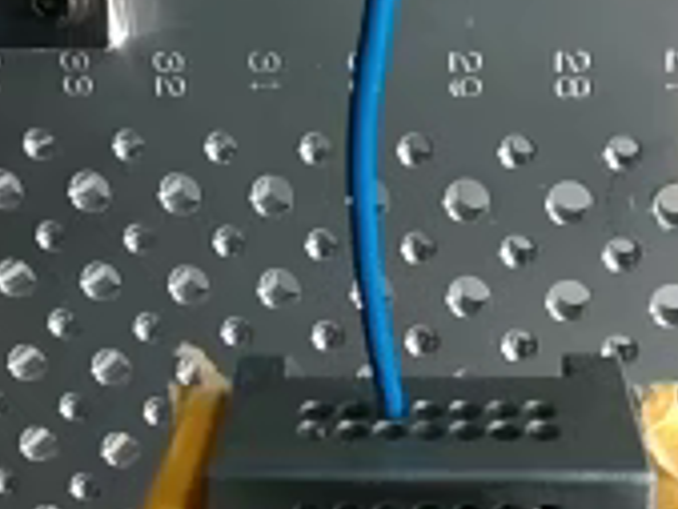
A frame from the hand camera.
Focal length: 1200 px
Which has the larger depth value, point <126, 474> or point <583, 178>?
Answer:
point <126, 474>
Depth of point <627, 502> from the viewer? Roughly is fine.
Answer:
103 millimetres
Which object has the greater depth, point <10, 470> or point <86, 66>?
Answer:
point <10, 470>
How far away from the viewer does point <230, 250> sit? Roughly is fine.
Answer:
252 millimetres
What distance is point <102, 102> from the camera at? Roughly is fine.
Answer:
247 millimetres
Next, the distance between point <86, 66> and point <583, 178>. Roughly is fine.
Answer:
102 millimetres
Checking: how far is point <10, 470> from point <627, 502>? Roughly is fine.
Answer:
208 millimetres
